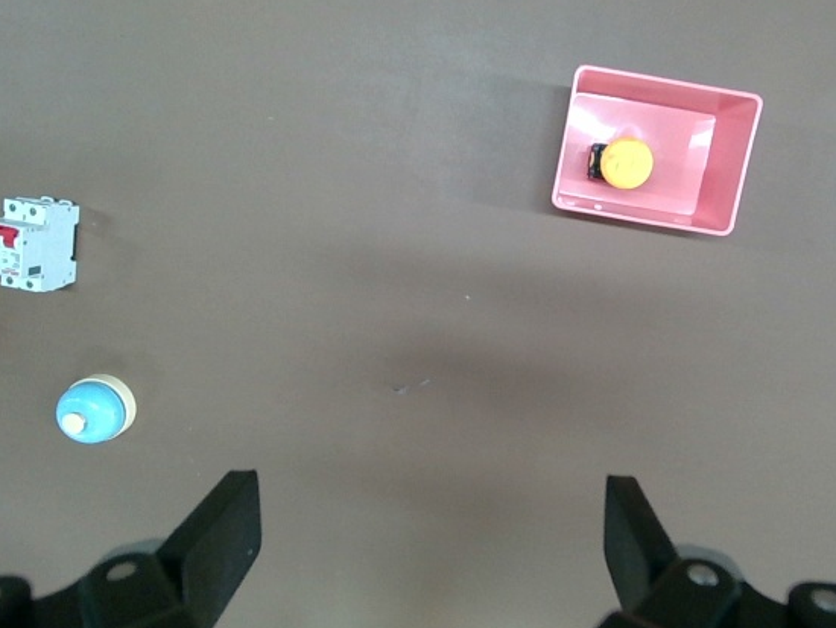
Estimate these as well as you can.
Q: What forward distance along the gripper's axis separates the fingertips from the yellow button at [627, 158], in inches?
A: 11.4 inches
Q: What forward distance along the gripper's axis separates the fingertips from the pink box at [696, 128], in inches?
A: 14.4 inches
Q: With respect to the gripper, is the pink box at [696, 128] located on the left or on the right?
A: right
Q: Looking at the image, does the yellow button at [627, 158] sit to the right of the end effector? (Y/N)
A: Y
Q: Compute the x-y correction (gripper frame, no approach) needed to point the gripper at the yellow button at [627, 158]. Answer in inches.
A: 5.0 inches to the right and 4.5 inches up
